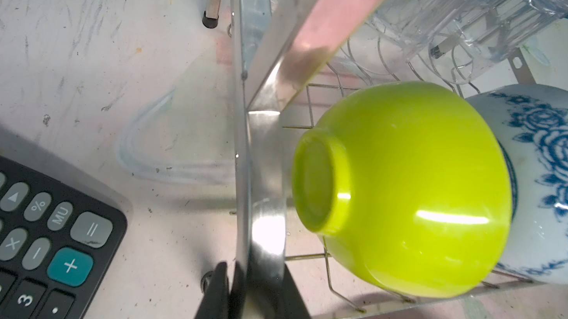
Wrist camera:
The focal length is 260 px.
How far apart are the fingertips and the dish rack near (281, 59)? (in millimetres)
72
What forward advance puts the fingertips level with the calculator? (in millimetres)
49
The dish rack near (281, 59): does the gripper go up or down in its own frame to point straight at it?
up
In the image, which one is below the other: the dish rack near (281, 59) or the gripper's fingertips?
the gripper's fingertips
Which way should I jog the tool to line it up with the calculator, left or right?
left
